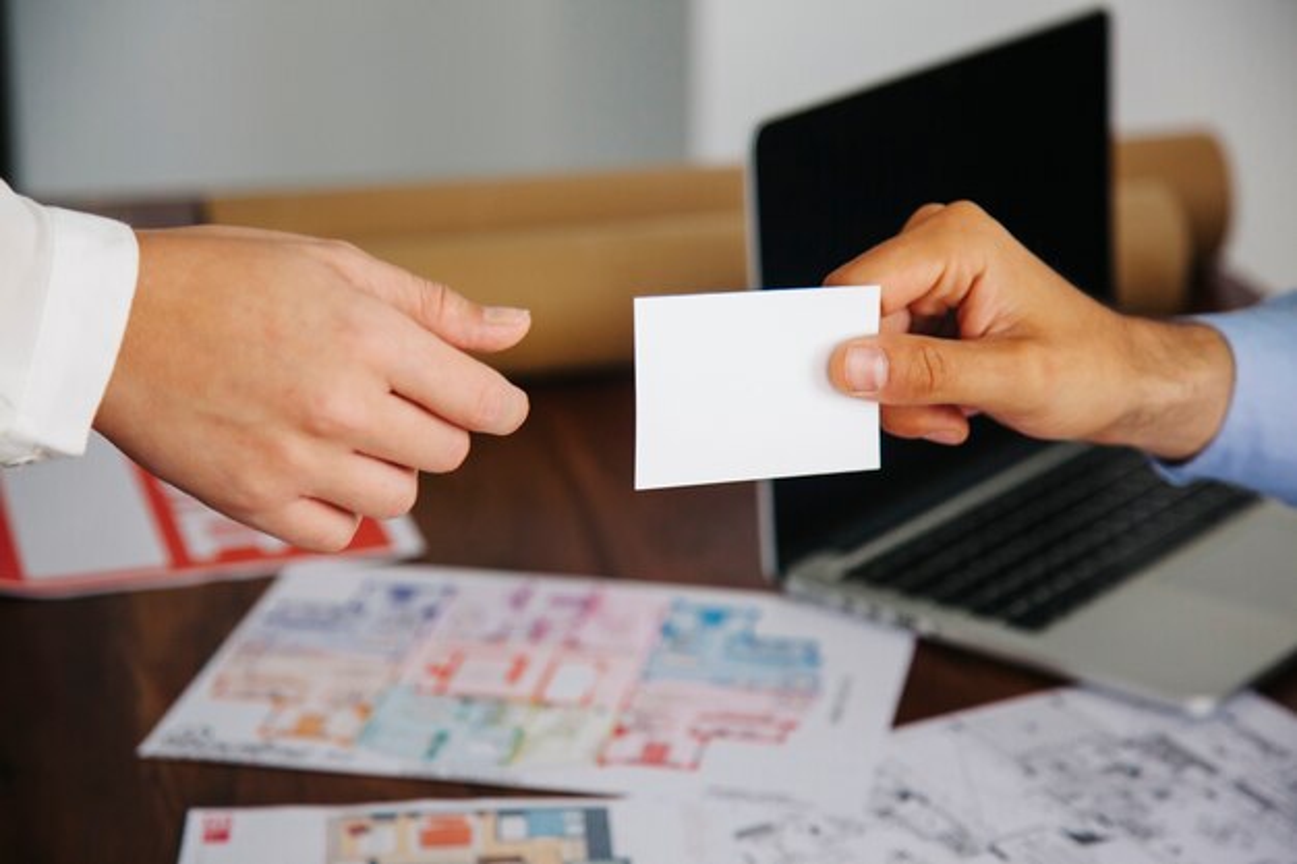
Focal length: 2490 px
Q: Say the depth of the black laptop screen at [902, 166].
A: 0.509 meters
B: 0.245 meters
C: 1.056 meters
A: C
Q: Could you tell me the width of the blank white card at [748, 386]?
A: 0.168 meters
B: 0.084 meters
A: B
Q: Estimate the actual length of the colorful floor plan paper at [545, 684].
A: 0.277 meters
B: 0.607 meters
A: A
